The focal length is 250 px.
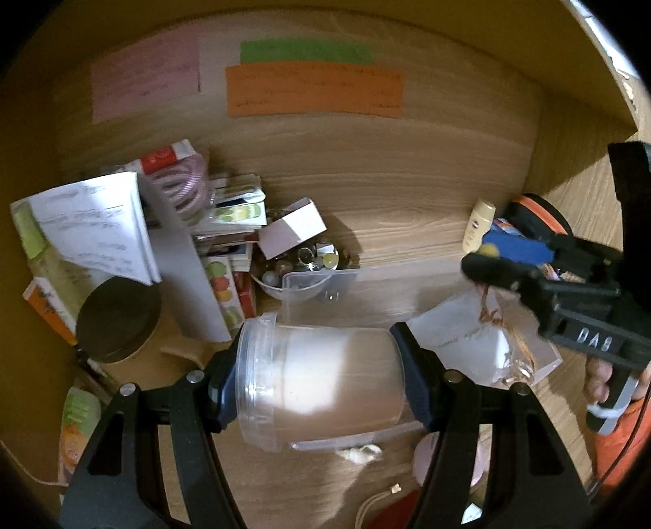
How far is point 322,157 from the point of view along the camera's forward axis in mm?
285

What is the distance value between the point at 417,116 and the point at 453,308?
0.793ft

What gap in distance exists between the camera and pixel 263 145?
0.259 m

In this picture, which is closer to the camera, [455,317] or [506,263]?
[506,263]

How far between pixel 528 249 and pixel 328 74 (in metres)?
0.260

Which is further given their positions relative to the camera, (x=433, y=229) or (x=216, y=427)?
(x=433, y=229)

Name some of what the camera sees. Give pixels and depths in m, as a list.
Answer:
- plastic jar [326, 379]: 0.083 m

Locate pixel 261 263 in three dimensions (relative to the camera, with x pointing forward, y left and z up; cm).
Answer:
(27.0, 7.1, 0.0)

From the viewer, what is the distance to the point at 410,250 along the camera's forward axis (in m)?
0.406

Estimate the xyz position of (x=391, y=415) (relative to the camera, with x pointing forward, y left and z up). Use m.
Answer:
(0.088, -0.028, -0.063)

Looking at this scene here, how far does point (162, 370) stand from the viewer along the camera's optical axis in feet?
0.508

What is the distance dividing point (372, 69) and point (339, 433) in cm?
32.8

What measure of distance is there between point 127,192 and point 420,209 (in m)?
0.374

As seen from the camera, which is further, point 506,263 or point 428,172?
point 428,172

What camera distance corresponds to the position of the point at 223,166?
0.261 meters

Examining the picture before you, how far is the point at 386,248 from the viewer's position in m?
0.395

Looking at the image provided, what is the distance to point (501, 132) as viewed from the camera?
299 mm

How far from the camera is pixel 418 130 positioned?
0.284 m
